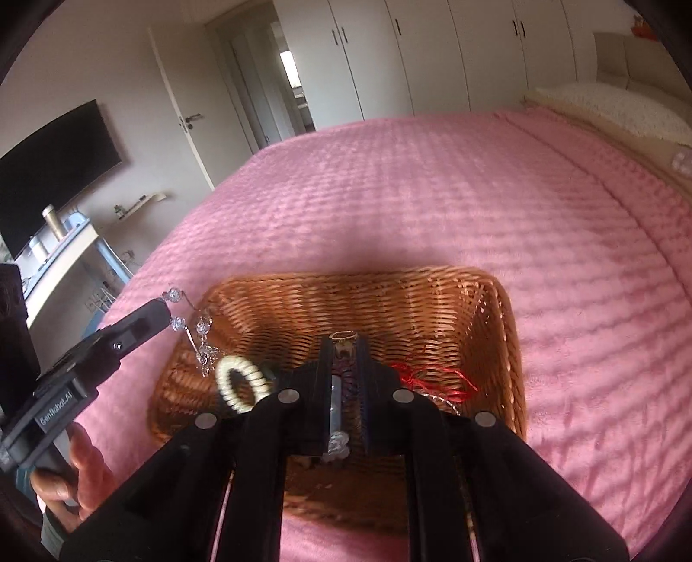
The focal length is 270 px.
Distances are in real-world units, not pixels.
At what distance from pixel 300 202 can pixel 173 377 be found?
400 mm

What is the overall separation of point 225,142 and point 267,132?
1474 mm

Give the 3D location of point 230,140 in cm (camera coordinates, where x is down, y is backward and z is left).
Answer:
(-135.2, -213.2, 109.1)

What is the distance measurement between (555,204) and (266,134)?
3.862 metres

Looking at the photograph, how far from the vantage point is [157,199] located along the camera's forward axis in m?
1.489

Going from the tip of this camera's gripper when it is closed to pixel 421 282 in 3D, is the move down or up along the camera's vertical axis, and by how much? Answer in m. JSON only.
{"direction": "up", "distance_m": 0.036}

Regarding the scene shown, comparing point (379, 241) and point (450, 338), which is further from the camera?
point (379, 241)

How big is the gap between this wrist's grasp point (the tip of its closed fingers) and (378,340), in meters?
0.112

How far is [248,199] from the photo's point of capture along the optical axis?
61.5 centimetres

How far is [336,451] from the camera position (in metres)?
0.160

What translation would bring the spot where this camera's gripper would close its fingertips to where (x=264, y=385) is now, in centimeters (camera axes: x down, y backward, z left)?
(3.9, -4.8, 5.9)

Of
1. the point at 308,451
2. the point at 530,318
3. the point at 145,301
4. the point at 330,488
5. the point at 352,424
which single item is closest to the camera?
the point at 308,451

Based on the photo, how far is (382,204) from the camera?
0.426 m

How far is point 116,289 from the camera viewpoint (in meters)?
1.181

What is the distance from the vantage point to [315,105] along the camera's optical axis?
1560 mm

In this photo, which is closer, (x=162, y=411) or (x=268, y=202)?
(x=162, y=411)

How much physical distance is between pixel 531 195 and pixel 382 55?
1577mm

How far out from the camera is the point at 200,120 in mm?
1697

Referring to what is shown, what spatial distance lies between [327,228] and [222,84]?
2.658 m

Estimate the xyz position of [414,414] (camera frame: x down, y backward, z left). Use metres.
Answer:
(0.040, -0.070, -0.021)

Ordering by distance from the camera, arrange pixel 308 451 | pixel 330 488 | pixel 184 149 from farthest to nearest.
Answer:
1. pixel 184 149
2. pixel 330 488
3. pixel 308 451

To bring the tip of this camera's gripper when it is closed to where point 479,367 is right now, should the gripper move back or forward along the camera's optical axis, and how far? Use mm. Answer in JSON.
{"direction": "forward", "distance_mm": 41}

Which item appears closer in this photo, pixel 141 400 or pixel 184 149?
pixel 141 400

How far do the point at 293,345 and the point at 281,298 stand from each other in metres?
0.048

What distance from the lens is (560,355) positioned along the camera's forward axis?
176mm

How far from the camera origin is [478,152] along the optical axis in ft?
1.726

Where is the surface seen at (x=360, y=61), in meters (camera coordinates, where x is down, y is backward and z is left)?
(-1.430, -1.297, -0.099)
